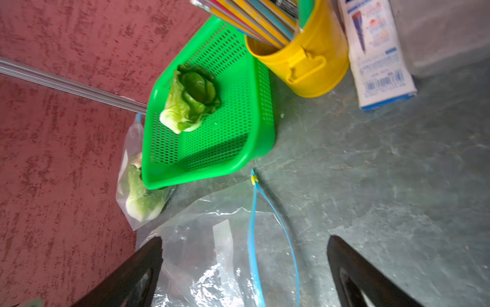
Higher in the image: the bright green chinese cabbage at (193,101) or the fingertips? The bright green chinese cabbage at (193,101) is higher in the image.
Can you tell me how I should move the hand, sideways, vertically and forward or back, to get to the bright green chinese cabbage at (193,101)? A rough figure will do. That's 10 cm left, 1 cm up and 29 cm forward.
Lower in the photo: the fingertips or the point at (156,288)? The point at (156,288) is lower in the photo.
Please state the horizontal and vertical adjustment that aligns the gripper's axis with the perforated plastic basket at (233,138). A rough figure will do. In the tool frame, pointing the fingers straight at the perforated plastic basket at (233,138) calls for a shift of 2 cm left and 5 cm down.
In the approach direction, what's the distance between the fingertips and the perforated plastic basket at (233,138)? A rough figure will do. Around 27 cm forward.
